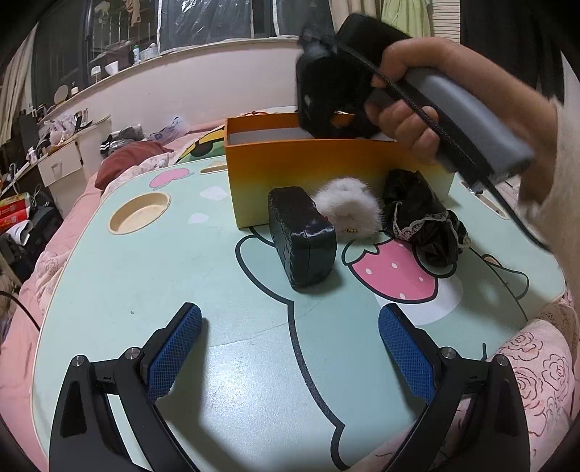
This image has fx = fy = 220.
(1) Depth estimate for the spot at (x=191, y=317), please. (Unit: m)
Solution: 0.099 meters.
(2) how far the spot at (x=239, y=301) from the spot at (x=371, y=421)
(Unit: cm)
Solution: 9.8 centimeters.
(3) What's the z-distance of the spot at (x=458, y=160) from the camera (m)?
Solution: 0.088 meters.
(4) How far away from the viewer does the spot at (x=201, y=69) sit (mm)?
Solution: 970 millimeters.
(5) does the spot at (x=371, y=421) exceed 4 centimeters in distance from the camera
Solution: Yes.
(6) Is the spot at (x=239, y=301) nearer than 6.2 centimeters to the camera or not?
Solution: No.
